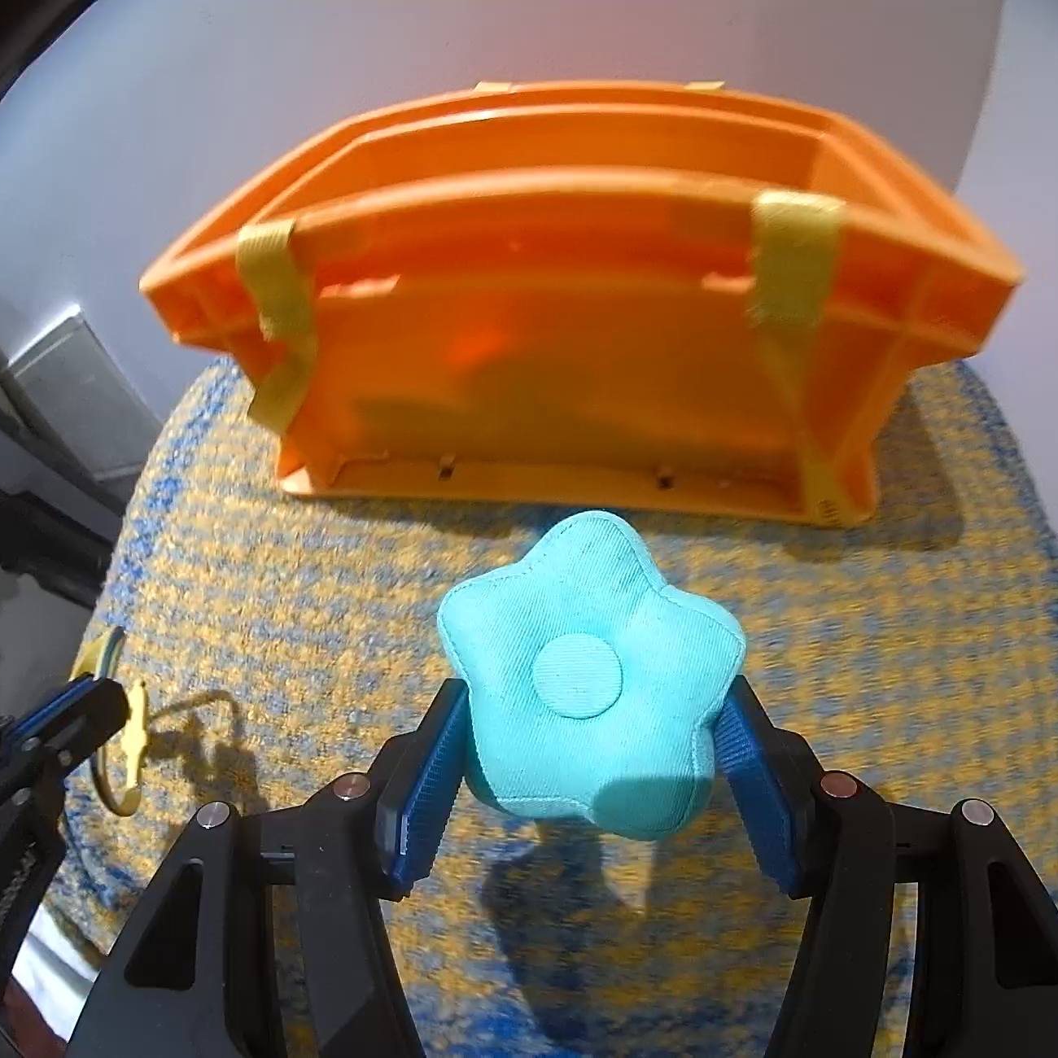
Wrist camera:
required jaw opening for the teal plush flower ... 66 millimetres
